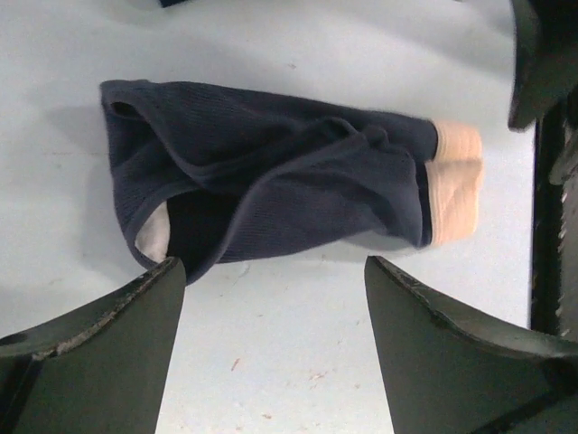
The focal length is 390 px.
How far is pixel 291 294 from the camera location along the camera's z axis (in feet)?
0.79

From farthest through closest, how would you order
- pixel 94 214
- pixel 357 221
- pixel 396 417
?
1. pixel 357 221
2. pixel 94 214
3. pixel 396 417

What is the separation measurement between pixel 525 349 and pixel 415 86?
10.42 inches

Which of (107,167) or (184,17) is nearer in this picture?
(107,167)

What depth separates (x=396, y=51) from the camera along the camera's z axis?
290 millimetres

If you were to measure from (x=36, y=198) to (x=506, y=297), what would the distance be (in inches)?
13.11

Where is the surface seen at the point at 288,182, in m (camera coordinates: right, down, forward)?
(0.000, -0.018, 0.201)

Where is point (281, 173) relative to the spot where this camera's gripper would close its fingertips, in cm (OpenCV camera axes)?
(0.2, -4.1, 4.7)

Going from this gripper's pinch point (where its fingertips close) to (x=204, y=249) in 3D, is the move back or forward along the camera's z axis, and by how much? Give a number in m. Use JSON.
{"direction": "forward", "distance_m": 0.060}

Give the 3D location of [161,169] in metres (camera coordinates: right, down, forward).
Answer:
(-0.066, -0.024, 0.197)

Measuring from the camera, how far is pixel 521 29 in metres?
0.18

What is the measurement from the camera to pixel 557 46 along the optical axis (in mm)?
178

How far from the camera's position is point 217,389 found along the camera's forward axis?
21.8 centimetres

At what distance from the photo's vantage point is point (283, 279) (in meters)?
0.24

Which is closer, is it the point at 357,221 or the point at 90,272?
the point at 90,272

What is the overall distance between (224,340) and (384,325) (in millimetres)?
124

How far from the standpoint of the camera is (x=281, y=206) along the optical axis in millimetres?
208

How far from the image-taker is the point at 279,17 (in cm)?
25.3

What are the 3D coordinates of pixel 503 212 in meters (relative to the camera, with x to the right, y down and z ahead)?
(0.174, -0.004, 0.320)

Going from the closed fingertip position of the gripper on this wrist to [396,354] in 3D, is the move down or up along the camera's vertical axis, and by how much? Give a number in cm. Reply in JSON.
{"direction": "down", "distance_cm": 2.1}

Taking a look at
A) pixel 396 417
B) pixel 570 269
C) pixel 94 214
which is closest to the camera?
pixel 396 417

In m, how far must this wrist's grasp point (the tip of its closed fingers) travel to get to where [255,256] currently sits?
0.08

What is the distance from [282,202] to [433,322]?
0.13 meters

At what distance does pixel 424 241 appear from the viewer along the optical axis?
0.26 meters

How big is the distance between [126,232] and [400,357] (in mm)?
142

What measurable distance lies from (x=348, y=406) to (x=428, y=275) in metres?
0.11

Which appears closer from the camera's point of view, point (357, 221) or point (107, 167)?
point (107, 167)
